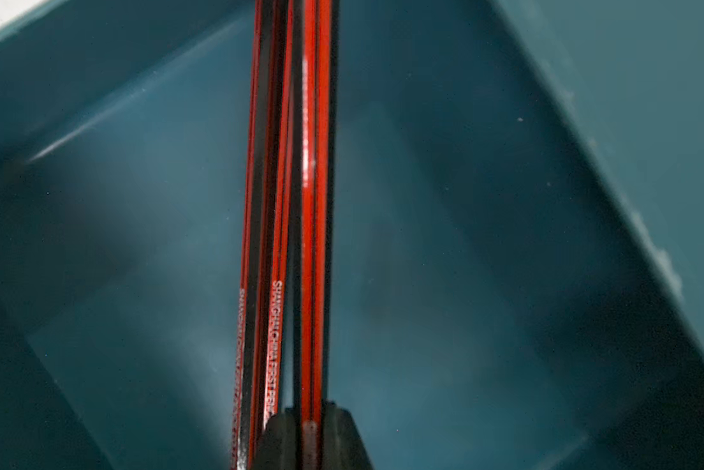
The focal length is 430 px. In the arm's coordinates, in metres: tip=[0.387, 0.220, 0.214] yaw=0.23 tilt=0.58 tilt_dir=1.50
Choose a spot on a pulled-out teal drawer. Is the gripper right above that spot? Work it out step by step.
Pulled-out teal drawer: at (95, 34)
Spot straight below the gripper: (307, 434)
Gap right in the image ≈ -0.048 m
Gap up in the image ≈ 0.081 m
Image right, in the arm's axes = (cos(yaw), sin(yaw)) = (cos(0.23), sin(0.23)) = (0.974, 0.228)
Image up, in the arm's axes = (-sin(yaw), cos(yaw)) = (-0.228, 0.974)
Move = gap right · image right + gap up · image up = -0.048 · (0.974, 0.228) + 0.081 · (-0.228, 0.974) = (-0.065, 0.068) m
Goal = tip + move = (0.387, 0.220) + (-0.065, 0.068) = (0.322, 0.288) m
Length of the move = √((-0.065)² + 0.068²) = 0.094 m
Lined up (within 0.02 m)? 0.094 ≥ 0.02, so no
